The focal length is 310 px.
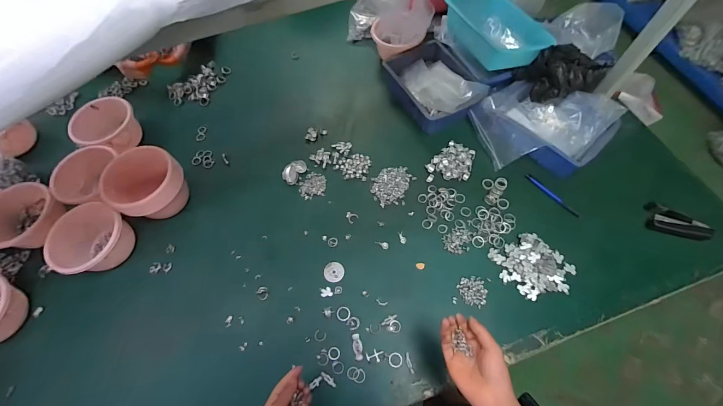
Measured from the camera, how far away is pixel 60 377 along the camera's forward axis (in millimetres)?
597

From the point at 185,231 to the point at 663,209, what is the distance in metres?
1.049

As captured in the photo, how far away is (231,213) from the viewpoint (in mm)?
735

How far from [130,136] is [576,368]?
185.6 centimetres

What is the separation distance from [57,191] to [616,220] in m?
1.256

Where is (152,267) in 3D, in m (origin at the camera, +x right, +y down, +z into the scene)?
(-0.458, 0.142, 0.673)

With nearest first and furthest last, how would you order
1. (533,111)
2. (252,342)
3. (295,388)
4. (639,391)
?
(295,388)
(252,342)
(533,111)
(639,391)

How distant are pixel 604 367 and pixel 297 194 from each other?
1.470 metres

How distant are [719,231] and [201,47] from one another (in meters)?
1.391

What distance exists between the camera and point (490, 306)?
1.995 feet

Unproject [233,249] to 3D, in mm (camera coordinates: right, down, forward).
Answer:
(-286, 103, 689)

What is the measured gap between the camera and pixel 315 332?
60.0 cm

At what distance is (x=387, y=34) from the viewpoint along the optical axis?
0.861 meters

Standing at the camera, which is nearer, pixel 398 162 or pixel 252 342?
pixel 252 342

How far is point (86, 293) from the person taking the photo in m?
0.664

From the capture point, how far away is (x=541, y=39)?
0.753 m

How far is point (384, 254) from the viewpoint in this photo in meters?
0.663

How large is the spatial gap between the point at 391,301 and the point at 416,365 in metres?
0.121

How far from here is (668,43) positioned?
1.713m

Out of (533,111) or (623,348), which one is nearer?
(533,111)

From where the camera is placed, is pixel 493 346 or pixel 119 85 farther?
pixel 119 85

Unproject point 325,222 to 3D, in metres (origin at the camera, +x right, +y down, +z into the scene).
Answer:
(-0.083, 0.046, 0.705)

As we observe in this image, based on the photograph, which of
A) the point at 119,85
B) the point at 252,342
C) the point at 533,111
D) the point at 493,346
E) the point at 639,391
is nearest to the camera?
the point at 493,346
